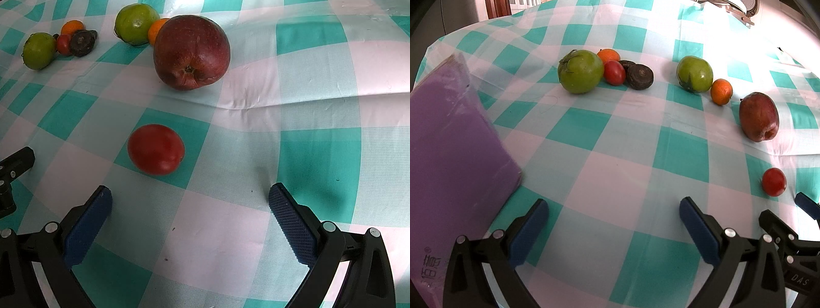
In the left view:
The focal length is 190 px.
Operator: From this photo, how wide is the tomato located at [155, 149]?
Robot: 0.034 metres
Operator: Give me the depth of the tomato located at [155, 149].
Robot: 0.101 metres
